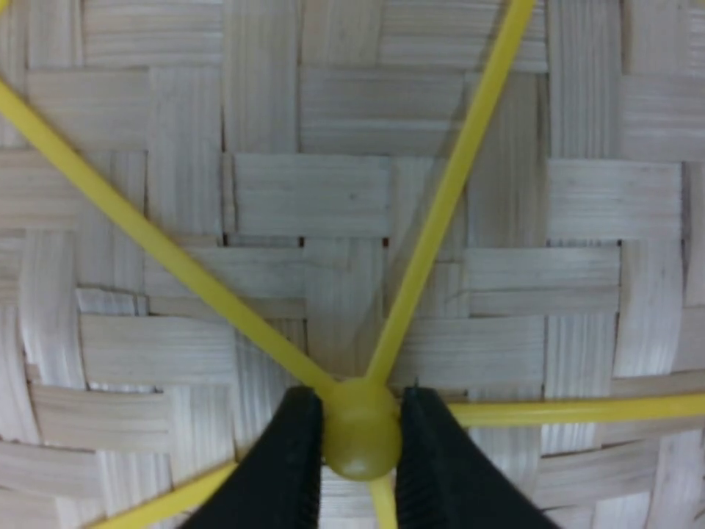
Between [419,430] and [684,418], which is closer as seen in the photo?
[419,430]

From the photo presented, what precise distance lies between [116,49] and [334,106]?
0.127 ft

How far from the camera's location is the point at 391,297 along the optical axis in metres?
0.122

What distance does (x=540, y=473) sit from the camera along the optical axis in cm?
13.4

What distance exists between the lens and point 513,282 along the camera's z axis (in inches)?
4.90

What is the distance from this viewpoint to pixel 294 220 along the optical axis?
12.0 centimetres

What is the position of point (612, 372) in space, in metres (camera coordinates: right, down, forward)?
(0.051, 0.021, 0.131)

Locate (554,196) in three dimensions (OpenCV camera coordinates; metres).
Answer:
(0.037, -0.012, 0.122)

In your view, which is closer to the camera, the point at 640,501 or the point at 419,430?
the point at 419,430

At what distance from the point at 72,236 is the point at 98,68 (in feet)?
0.100

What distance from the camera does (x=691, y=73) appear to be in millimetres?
123

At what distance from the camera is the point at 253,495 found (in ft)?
0.264

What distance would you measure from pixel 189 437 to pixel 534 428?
2.67 inches

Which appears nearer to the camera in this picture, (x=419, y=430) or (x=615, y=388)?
(x=419, y=430)

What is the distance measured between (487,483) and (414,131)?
0.063 meters

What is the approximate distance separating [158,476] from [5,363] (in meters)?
0.036

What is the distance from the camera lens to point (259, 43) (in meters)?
0.114

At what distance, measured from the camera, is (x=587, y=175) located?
0.402 feet

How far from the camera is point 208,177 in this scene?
0.119 m

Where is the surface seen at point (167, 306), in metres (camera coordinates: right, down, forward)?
(-0.035, 0.008, 0.124)

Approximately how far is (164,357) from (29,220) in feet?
0.116
